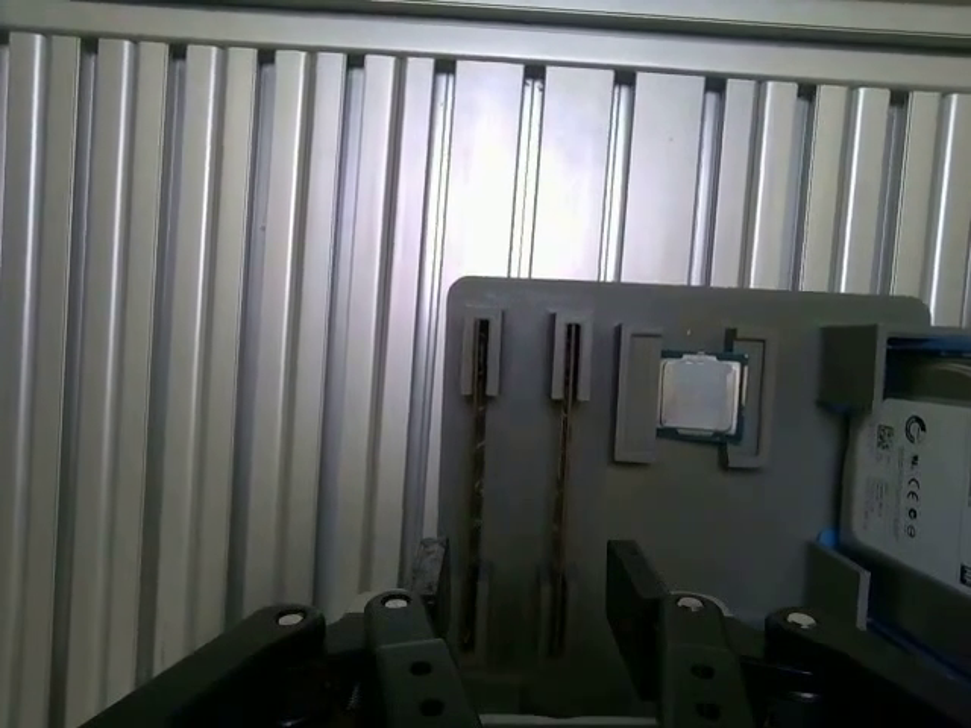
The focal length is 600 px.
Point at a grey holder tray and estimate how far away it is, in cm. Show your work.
Location: (725, 516)
Opposite edges: (440, 492), (837, 511)
Size in pixels = √((837 - 440)² + (511 - 492)²) = 397 px
True size ≈ 17.0 cm
Distance from the camera = focal length × true size / size in pixels = 600 × 17.0 / 397 = 25.7 cm
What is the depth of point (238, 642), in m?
0.093
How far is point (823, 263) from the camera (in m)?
0.257
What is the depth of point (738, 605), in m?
0.257
